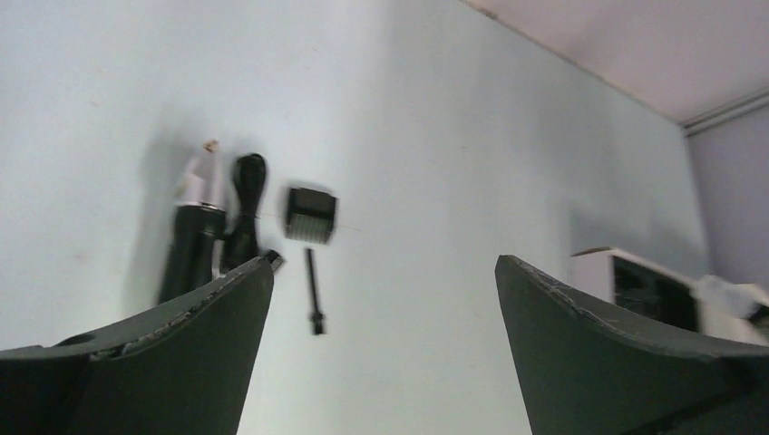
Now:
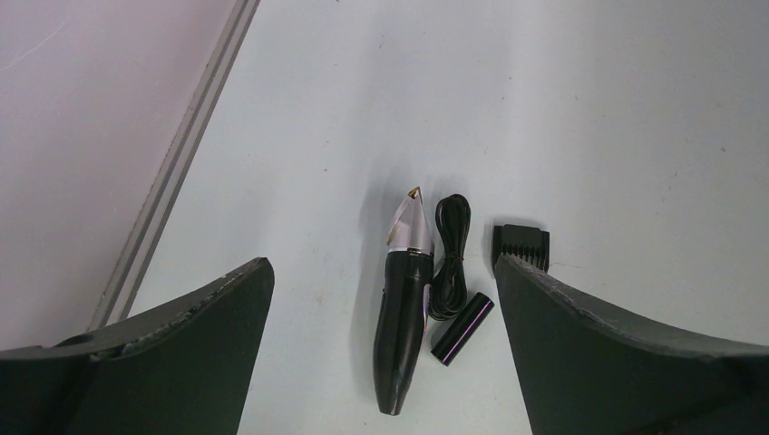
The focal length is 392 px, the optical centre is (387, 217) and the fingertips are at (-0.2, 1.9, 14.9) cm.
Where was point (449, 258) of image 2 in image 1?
[243, 216]
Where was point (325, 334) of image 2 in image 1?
[87, 297]
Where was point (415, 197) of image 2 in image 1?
[213, 151]
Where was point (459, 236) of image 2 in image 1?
[255, 195]
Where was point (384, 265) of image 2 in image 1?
[171, 220]
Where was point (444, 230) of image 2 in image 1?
[241, 188]
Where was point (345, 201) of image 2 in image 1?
[121, 145]
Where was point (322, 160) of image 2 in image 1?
[90, 91]
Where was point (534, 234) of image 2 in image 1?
[325, 199]
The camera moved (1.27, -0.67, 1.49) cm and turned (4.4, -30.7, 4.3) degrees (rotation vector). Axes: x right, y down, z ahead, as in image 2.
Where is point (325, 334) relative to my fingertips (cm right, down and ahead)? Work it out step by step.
Same point in image 1: (87, 297)
Lens distortion: small, but the parallax is too slight for a reliable depth
Depth by eye ≈ 33.5 cm
Right of the camera = (x - centre x) · depth / focal length = (325 - 387) · 33.5 / 392 = -5.3 cm
Down from the camera = (y - centre y) · depth / focal length = (334 - 217) · 33.5 / 392 = 10.0 cm
Offset = (right, down, depth) - fingertips = (-5.3, 10.0, 33.5) - (-0.2, 1.9, 14.9) = (-5.1, 8.1, 18.6) cm
Between the fingers? no
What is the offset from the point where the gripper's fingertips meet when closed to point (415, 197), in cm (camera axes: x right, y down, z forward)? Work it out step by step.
Same point in image 1: (213, 151)
Lens distortion: small, but the parallax is too slight for a reliable depth
Depth by eye ≈ 33.0 cm
Right of the camera = (x - centre x) · depth / focal length = (415 - 387) · 33.0 / 392 = 2.4 cm
Down from the camera = (y - centre y) · depth / focal length = (197 - 217) · 33.0 / 392 = -1.7 cm
Offset = (right, down, depth) - fingertips = (2.4, -1.7, 33.0) - (-0.2, 1.9, 14.9) = (2.6, -3.6, 18.1) cm
Between the fingers? no
